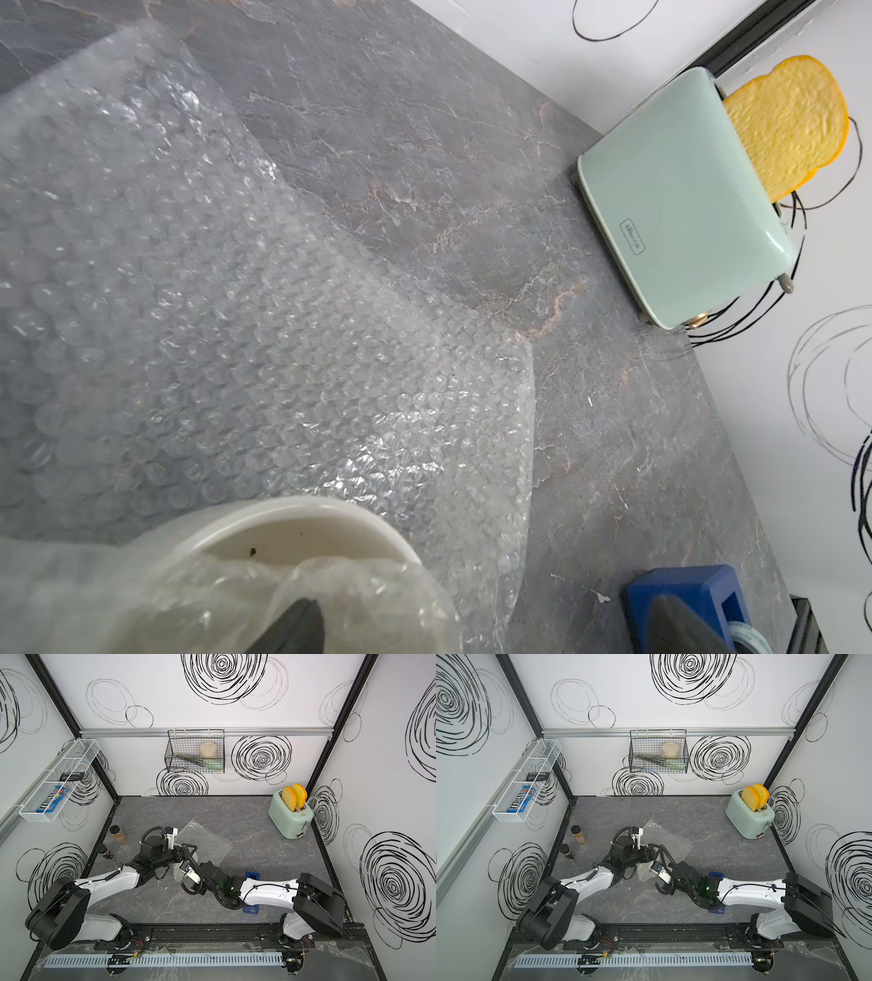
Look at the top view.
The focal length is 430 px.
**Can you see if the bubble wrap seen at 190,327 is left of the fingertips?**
Yes

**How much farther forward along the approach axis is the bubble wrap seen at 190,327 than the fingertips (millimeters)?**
Approximately 105 mm

